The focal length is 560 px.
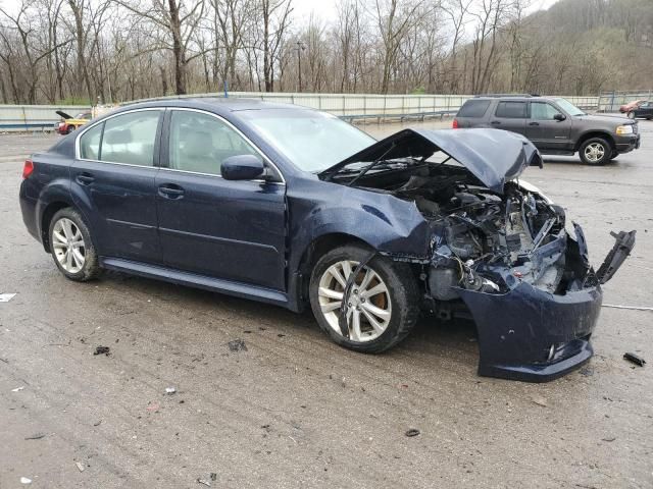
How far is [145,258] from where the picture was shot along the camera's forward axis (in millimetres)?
4762

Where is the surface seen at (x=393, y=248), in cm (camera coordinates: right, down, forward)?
(42, 2, 349)

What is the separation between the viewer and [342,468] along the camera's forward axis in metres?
2.67

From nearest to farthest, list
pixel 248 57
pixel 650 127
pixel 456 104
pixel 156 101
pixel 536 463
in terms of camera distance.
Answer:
pixel 536 463 → pixel 156 101 → pixel 650 127 → pixel 456 104 → pixel 248 57

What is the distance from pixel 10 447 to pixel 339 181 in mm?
2487

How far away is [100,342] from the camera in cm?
410

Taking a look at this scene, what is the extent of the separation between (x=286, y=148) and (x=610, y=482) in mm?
2917

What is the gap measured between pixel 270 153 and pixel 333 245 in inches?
32.4

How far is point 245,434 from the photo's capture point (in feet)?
9.67

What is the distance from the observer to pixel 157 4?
89.2 ft

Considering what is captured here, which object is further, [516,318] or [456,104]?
[456,104]

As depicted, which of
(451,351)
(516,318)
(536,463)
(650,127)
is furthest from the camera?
(650,127)

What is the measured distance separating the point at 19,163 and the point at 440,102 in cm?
3037

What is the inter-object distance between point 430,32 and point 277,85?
16.7 meters

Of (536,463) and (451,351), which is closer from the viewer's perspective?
(536,463)

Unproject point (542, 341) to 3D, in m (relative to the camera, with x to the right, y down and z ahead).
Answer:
(1.25, 0.56, 3.24)

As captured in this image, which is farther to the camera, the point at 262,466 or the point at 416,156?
the point at 416,156

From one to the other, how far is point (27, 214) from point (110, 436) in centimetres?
353

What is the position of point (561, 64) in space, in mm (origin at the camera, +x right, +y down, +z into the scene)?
(29554, -22630, 70562)

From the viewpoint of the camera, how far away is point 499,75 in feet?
222

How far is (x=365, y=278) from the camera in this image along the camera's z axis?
3707mm

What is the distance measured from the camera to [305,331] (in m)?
4.25

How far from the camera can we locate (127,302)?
194 inches
